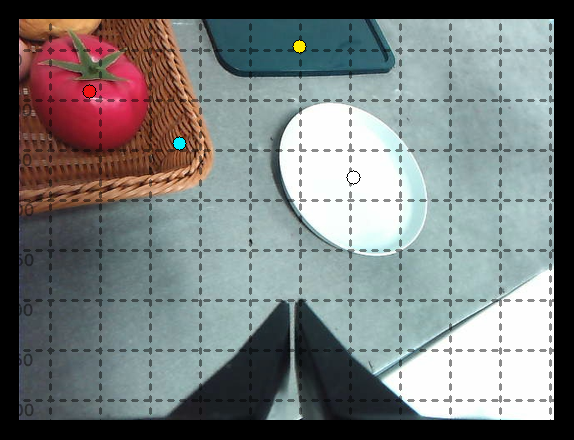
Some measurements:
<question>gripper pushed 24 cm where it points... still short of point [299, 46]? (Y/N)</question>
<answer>Y</answer>
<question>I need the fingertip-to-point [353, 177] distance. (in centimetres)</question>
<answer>32.7</answer>
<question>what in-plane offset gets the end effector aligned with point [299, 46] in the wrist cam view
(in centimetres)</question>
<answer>0.7 right / 10.8 up</answer>
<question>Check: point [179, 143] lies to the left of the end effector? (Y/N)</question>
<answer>Y</answer>
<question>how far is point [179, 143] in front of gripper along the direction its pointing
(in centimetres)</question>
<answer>20.7</answer>
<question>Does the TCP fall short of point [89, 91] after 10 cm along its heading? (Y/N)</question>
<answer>Y</answer>
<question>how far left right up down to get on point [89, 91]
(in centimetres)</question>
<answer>13.7 left / 6.2 up</answer>
